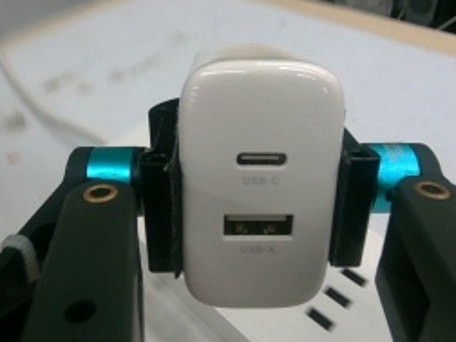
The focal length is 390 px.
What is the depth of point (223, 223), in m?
0.081
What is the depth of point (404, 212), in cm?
6.8
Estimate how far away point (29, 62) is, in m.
0.472
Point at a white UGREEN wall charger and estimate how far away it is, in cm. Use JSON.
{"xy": [261, 118], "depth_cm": 7.4}
